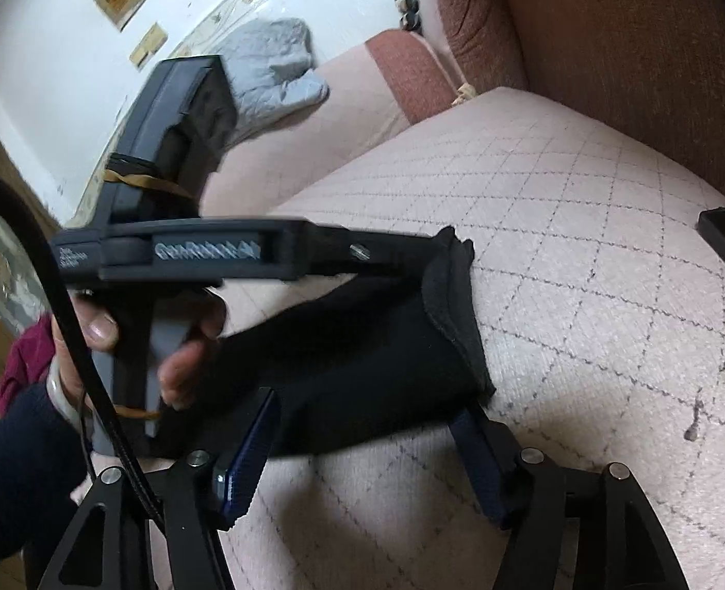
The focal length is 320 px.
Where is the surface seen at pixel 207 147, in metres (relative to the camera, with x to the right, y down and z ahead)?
(-0.073, -0.071, 0.127)

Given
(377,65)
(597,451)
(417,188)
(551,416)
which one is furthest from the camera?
(377,65)

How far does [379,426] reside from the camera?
135 millimetres

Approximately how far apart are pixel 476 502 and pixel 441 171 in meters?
0.306

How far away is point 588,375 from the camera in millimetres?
103

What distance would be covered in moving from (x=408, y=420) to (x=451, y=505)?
4.3 cm

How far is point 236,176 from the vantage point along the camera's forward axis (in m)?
0.664

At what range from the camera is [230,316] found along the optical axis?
0.346 meters

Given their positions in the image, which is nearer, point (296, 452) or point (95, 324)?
point (95, 324)

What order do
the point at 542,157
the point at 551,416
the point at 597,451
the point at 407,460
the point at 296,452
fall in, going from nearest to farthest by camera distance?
the point at 597,451, the point at 551,416, the point at 407,460, the point at 296,452, the point at 542,157

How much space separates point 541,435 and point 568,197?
16.5cm

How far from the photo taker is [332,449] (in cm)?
14.3

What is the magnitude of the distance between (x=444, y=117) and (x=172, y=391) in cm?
54.0

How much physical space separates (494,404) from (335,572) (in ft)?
0.328

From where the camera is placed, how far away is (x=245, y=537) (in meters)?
0.128

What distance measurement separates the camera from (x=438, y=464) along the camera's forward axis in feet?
0.371

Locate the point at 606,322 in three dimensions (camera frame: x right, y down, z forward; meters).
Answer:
(0.110, 0.011, 0.111)

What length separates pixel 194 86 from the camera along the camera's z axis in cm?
9.2

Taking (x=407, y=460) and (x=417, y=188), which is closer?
(x=407, y=460)

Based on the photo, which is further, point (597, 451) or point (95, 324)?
point (95, 324)

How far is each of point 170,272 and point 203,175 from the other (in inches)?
2.84

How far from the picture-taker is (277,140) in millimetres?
602

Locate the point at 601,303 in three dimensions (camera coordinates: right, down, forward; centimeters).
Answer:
(11.3, 0.3, 11.9)
